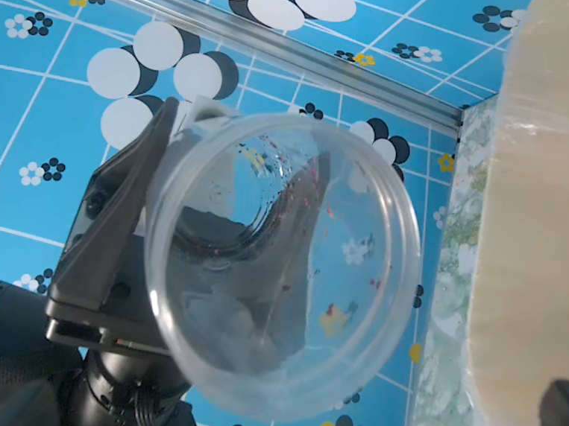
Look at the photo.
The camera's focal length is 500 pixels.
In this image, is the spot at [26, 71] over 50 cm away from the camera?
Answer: Yes.
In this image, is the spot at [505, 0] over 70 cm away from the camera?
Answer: No.
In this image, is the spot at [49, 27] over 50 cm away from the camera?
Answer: Yes.
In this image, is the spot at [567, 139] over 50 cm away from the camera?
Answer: No.
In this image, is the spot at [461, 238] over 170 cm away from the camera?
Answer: No.
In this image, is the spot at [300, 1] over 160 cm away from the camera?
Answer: No.
